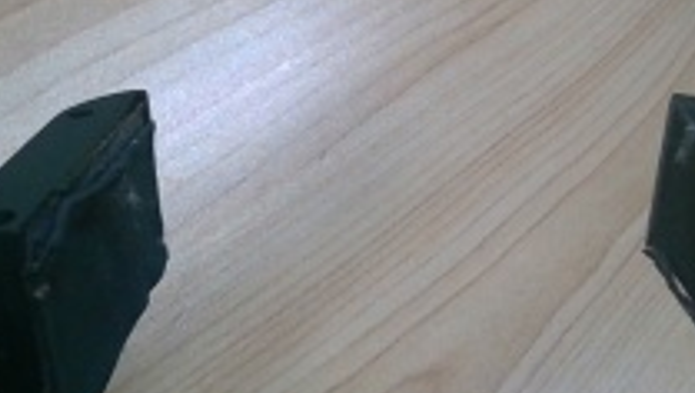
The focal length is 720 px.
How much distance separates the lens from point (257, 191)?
160 mm

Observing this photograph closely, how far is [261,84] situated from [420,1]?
5.8 centimetres

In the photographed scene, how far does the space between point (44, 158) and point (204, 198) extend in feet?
0.235

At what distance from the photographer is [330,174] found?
0.169 m

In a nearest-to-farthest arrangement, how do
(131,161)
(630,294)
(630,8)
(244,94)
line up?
(131,161)
(244,94)
(630,294)
(630,8)

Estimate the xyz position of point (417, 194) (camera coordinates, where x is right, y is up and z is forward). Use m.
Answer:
(0.017, 0.001, 0.175)

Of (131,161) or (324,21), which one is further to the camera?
(324,21)

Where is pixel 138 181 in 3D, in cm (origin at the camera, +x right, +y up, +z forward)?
(-2.8, 0.2, 9.8)

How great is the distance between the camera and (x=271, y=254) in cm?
15.6

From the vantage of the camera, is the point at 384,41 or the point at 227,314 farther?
the point at 384,41

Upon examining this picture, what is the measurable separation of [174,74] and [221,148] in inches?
0.79

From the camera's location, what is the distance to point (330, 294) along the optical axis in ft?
0.518

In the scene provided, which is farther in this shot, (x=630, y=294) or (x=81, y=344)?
(x=630, y=294)

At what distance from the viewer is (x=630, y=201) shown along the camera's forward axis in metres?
0.201

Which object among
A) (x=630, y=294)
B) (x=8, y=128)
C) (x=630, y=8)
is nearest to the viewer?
(x=8, y=128)

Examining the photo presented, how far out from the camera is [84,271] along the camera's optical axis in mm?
82

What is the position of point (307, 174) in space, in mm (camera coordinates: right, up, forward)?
(-9, 5, 166)

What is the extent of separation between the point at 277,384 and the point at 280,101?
0.064 meters

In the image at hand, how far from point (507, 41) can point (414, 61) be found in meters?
0.034

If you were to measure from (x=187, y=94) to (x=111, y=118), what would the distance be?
70 mm

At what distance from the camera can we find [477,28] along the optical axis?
0.204m

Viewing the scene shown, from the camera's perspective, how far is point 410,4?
7.78 inches

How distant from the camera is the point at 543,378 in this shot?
0.170 m
